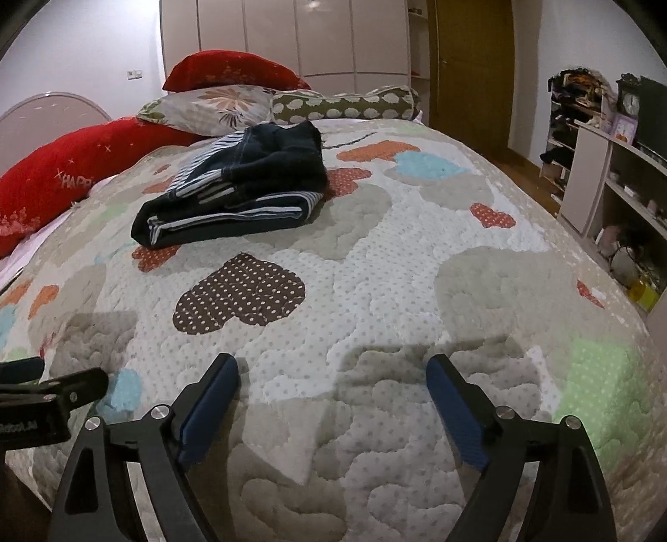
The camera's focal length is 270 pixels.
How far from the surface at (163,376) is the surface at (383,257)? Give it in centimetres. Roughly is fine. Reply in plain English.
Answer: The direct distance between the surface at (383,257) and the surface at (163,376) works out to 14 cm.
For my depth test, please say which of the surface at (163,376) and the surface at (383,257) is the farther object. Reply in plain English.
Answer: Of the surface at (163,376) and the surface at (383,257), the more distant from the viewpoint is the surface at (383,257).
Quick one: depth of the surface at (516,374)? Give it in centimetres. Roughly is fine. Reply in plain English.
Answer: From where the picture was taken, the surface at (516,374) is about 10 cm away.
The surface at (411,502) is how far from the camera? Give it in centimetres. Roughly is fine. Reply in plain English.
Answer: The estimated depth of the surface at (411,502) from the camera is 6 cm.
Camera-wise, the surface at (494,277) or the surface at (322,62), which is closer? Reply in plain English.
Answer: Measured from the camera, the closer of the surface at (494,277) and the surface at (322,62) is the surface at (494,277).
Work out how far the surface at (429,287) is from the camera's viewpoint. Give it in centimetres. Roughly is fine. Reply in plain English.
Answer: Along the camera's viewing axis, the surface at (429,287) is 14 cm out.
